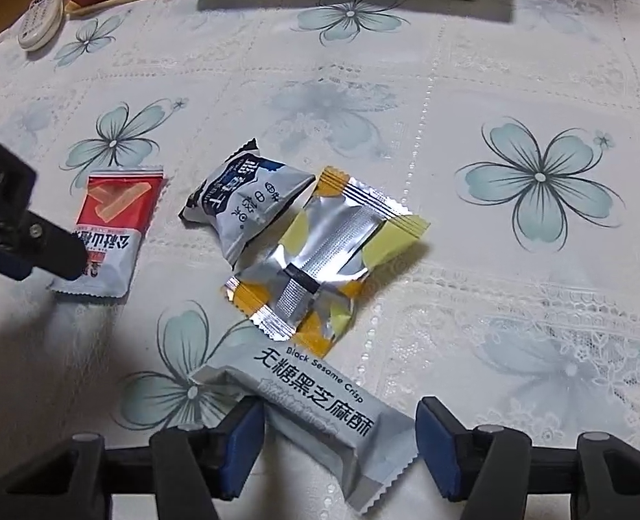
Prompt: Which of these is closer to the viewer: the point at (181, 30) or the point at (285, 445)?
(a) the point at (181, 30)
(b) the point at (285, 445)
Response: (b) the point at (285, 445)

Prompt: How far does the camera sit from the point at (69, 359)?
(a) 12.5 centimeters
(b) 20.8 centimeters
Response: (b) 20.8 centimeters

Prompt: dist the point at (341, 150) to the point at (107, 388)?
(a) 1.5 centimeters
(b) 16.1 centimeters
(c) 3.3 centimeters
(d) 7.3 centimeters
Response: (b) 16.1 centimeters

